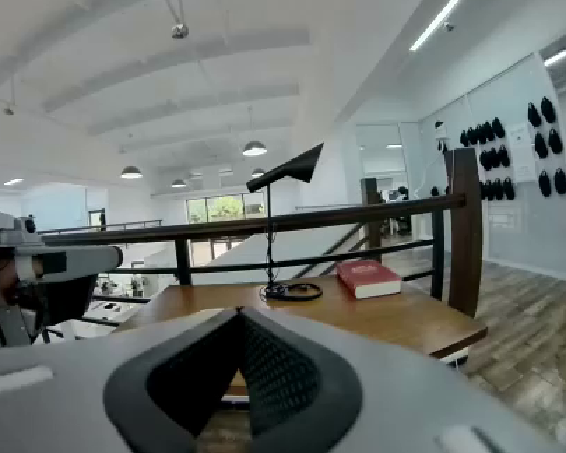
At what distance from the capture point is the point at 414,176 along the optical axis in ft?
12.299

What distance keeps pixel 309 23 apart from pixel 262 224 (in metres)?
3.521

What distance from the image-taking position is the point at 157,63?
8.785 ft

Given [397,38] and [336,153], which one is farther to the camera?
[336,153]

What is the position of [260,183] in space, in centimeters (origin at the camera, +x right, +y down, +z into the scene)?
(-8.4, -16.3, 79.7)

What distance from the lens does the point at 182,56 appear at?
2726mm

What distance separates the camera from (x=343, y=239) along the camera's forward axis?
8.591ft

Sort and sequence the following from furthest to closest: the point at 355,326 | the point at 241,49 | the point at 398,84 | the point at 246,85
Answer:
the point at 246,85 → the point at 398,84 → the point at 241,49 → the point at 355,326

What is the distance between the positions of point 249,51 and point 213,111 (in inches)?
80.32

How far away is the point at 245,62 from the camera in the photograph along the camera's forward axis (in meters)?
3.227

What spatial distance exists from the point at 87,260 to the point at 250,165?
7.180 meters

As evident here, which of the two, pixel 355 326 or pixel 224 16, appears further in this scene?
pixel 224 16

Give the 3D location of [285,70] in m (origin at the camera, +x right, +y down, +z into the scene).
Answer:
(0.172, -3.154, 3.694)

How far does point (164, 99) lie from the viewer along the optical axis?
375.9 centimetres

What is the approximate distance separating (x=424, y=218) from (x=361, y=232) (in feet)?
6.133

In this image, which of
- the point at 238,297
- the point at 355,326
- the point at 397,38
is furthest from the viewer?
the point at 397,38

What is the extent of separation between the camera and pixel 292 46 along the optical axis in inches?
117.99

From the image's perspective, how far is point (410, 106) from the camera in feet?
11.818

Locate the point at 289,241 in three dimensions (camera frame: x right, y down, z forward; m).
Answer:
(0.089, 0.184, 2.666)

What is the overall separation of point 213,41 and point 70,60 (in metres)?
2.493

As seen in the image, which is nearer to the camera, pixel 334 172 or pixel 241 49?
pixel 241 49

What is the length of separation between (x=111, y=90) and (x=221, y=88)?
7.770 feet

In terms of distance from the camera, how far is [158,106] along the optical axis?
156.52 inches
